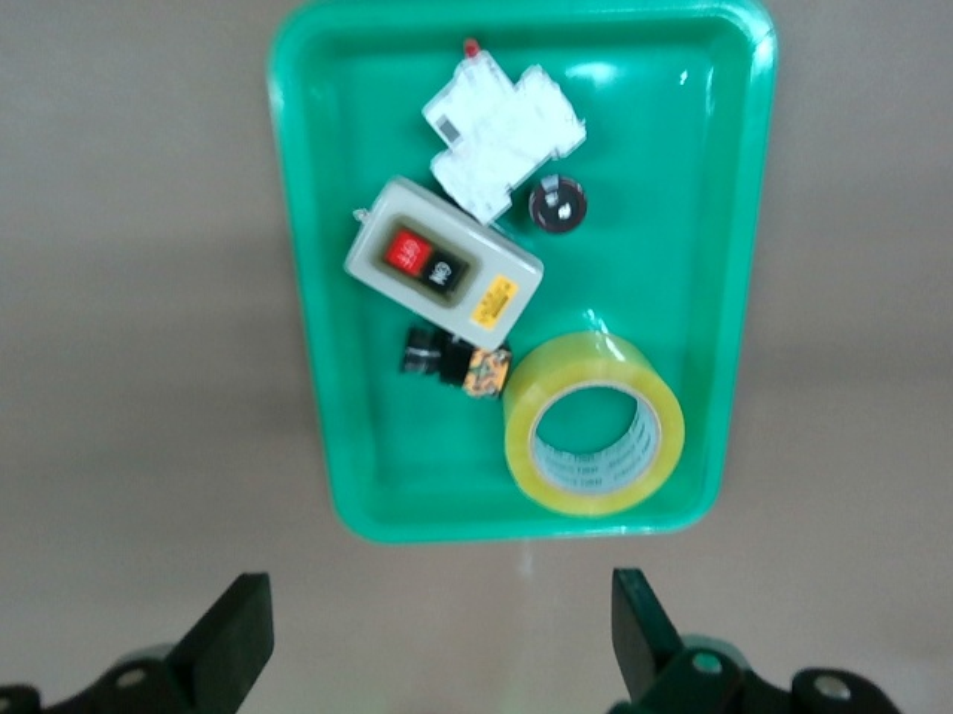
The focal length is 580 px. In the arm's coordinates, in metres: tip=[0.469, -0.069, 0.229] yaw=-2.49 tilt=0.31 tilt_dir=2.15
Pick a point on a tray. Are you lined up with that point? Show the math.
Tray: at (670, 81)
Where the gripper would land: (469, 339)
Gap right in the image ≈ 0.115 m
Gap up in the image ≈ 0.140 m
Image right, in the arm's axes = (cos(yaw), sin(yaw)) = (cos(-2.49), sin(-2.49)) = (-0.795, -0.606)
Image up, in the arm's axes = (-sin(yaw), cos(yaw)) = (0.606, -0.795)
Move = gap right × image right + gap up × image up = 0.115 × (-0.795, -0.606) + 0.140 × (0.606, -0.795) = (-0.007, -0.181) m
Goal = tip + move = (0.469, -0.069) + (-0.007, -0.181) = (0.462, -0.250) m
Distance to move = √((-0.007)² + (-0.181)²) = 0.181 m
Lined up (within 0.02 m)? 0.181 ≥ 0.02, so no
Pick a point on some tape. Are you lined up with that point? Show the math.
Tape: at (603, 482)
Where the gripper would land: (469, 339)
Gap right in the image ≈ 0.086 m
Gap up in the image ≈ -0.100 m
Image right, in the arm's axes = (cos(yaw), sin(yaw)) = (cos(-2.49), sin(-2.49)) = (-0.795, -0.606)
Image up, in the arm's axes = (-sin(yaw), cos(yaw)) = (0.606, -0.795)
Move = gap right × image right + gap up × image up = 0.086 × (-0.795, -0.606) + (-0.100) × (0.606, -0.795) = (-0.129, 0.027) m
Goal = tip + move = (0.469, -0.069) + (-0.129, 0.027) = (0.340, -0.042) m
Distance to move = √((-0.129)² + 0.027²) = 0.132 m
Lined up (within 0.02 m)? 0.132 ≥ 0.02, so no
